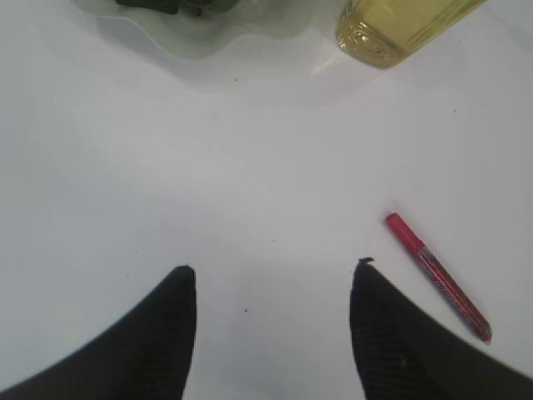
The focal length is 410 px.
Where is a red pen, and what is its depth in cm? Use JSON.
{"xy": [413, 245], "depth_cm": 32.4}
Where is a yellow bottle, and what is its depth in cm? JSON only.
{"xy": [380, 32], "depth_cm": 30.1}
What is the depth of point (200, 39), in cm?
28.6
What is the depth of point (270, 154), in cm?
31.5
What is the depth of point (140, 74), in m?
0.303
